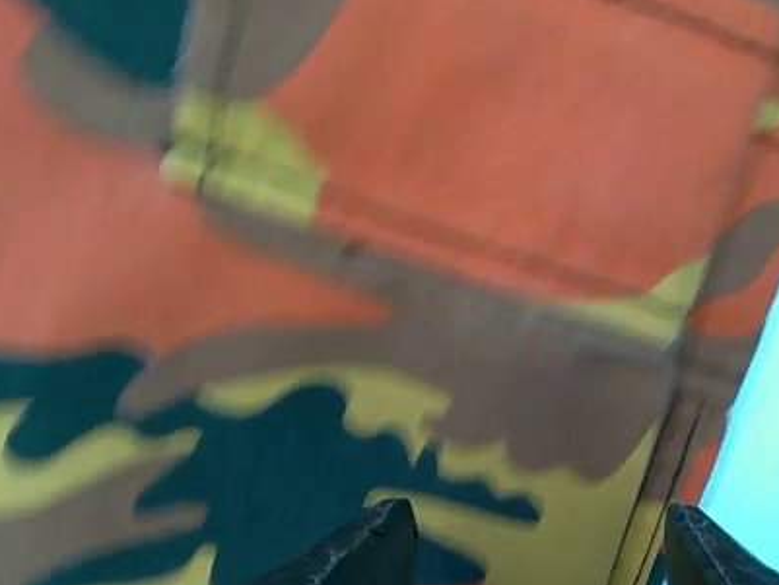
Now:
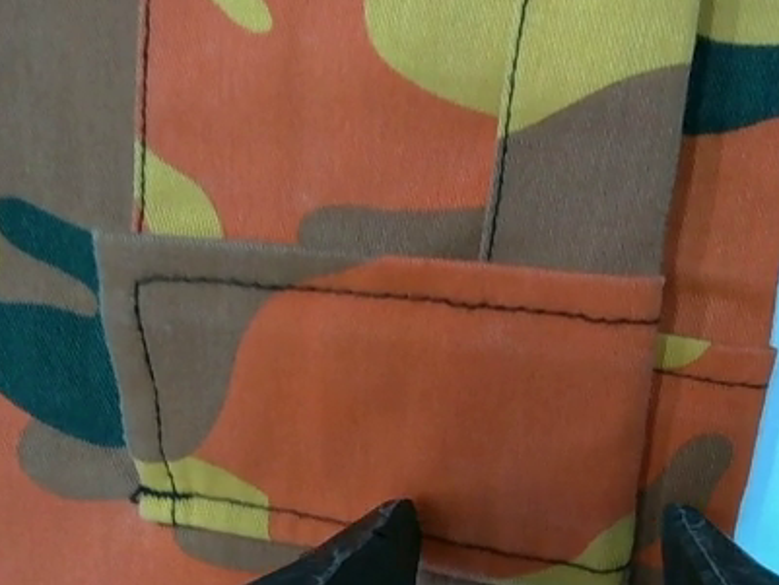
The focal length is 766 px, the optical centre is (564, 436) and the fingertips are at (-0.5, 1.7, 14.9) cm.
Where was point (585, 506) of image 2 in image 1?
[670, 234]
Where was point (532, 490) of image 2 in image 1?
[621, 207]
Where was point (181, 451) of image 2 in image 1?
[245, 93]
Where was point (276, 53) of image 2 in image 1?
out of view
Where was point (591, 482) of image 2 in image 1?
[681, 210]
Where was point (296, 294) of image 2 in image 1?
out of view
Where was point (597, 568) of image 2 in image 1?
[660, 309]
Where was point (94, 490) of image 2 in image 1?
[112, 125]
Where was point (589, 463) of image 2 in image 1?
[684, 188]
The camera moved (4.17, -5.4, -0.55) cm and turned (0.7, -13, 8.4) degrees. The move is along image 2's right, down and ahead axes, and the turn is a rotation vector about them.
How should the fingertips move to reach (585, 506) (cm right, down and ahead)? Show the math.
In image 1: (670, 234)
Lens distortion: small
Without the rotation = (670, 234) rotated by (-0.7, 13, -8.4) degrees = (822, 206)
Parallax in y = 206 - 506 = -300 px
Pixels from centre = 206 - 436 = -230 px
Depth = (focal length · move down - pixels from centre · move ahead) / parallax = (766 · (-5.4) - (-230) · (-0.55)) / (-300) = (-4136.4 - 126.5) / (-300) = -4262.9 / (-300) = 14.2 cm
Right of the camera = (x - centre x) · depth / focal length = (585 - 564) · 14.2 / 766 = 0.4 cm
Down from the camera = (y - centre y) · depth / focal length = (506 - 436) · 14.2 / 766 = 1.3 cm
Offset = (right, down, depth) - fingertips = (0.4, 1.3, 14.2) - (-0.5, 1.7, 14.9) = (0.9, -0.4, -0.7) cm
If I closed now, would that point be between the fingertips? yes
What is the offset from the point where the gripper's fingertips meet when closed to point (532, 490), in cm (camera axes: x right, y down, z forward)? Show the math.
In image 1: (621, 207)
Lens distortion: small
Without the rotation = (621, 207) rotated by (-0.7, 13, -8.4) degrees = (765, 189)
Parallax in y = 189 - 490 = -301 px
Pixels from centre = 189 - 436 = -247 px
Depth = (focal length · move down - pixels from centre · move ahead) / parallax = (766 · (-5.4) - (-247) · (-0.55)) / (-301) = (-4136.4 - 135.85) / (-301) = -4272.25 / (-301) = 14.2 cm
Right of the camera = (x - centre x) · depth / focal length = (532 - 564) · 14.2 / 766 = -0.6 cm
Down from the camera = (y - centre y) · depth / focal length = (490 - 436) · 14.2 / 766 = 1.0 cm
Offset = (right, down, depth) - fingertips = (-0.6, 1.0, 14.2) - (-0.5, 1.7, 14.9) = (-0.1, -0.7, -0.7) cm
If I closed now, would that point be between the fingertips? maybe
